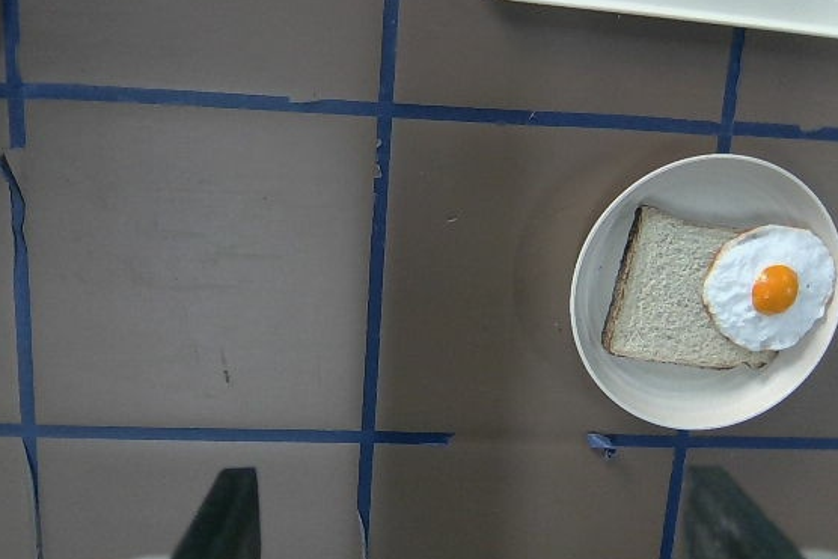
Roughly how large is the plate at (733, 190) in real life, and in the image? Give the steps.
Real size ≈ 19.7 cm
Edges: (606, 393), (809, 190)
Size in the image = √((809 − 606)² + (393 − 190)²) = 287 px
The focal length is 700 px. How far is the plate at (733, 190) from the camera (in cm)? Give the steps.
Distance = focal length × real size / size in the image = 700 × 19.7 / 287 = 48.0 cm
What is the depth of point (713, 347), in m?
0.502
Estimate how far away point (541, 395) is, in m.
0.520
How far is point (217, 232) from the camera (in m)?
0.481
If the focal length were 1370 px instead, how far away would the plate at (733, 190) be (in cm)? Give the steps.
Distance = focal length × real size / size in the image = 1370 × 19.7 / 287 = 94.0 cm
